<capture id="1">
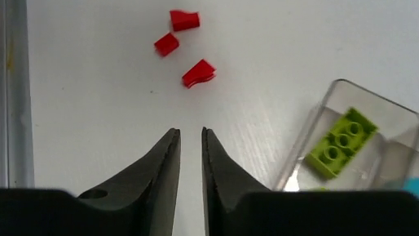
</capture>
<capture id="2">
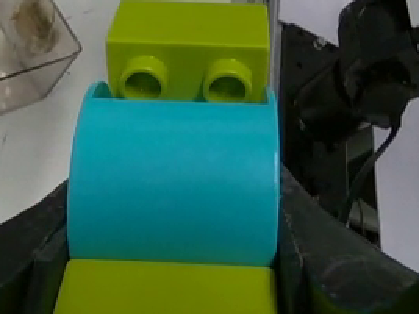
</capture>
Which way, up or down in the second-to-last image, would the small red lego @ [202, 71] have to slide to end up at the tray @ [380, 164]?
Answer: down
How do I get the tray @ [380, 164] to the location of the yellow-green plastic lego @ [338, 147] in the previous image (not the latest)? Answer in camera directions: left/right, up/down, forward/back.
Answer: left 1.8 inches, up 0.7 inches and back 0.6 inches
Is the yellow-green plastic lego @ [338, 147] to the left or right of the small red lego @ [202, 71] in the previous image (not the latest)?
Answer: right
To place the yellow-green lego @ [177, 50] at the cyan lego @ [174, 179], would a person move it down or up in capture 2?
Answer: down
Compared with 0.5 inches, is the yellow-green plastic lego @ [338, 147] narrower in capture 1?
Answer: no
